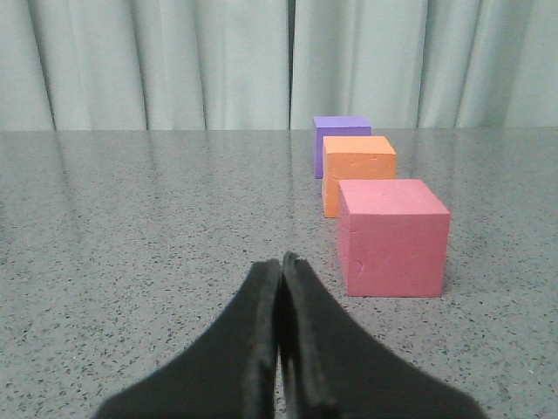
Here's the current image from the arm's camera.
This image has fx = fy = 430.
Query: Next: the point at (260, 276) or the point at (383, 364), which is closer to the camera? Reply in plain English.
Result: The point at (383, 364) is closer.
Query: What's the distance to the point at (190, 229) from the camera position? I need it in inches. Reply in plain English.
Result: 14.7 in or so.
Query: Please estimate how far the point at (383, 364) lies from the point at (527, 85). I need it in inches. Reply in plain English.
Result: 29.2 in
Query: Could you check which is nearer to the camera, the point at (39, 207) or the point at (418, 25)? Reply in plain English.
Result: The point at (39, 207).
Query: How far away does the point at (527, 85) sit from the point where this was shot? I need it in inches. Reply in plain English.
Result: I'd say 26.7 in.
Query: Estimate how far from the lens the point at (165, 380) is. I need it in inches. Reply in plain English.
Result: 2.5 in.
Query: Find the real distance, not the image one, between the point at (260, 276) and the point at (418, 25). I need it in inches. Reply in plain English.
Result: Looks like 24.6 in.
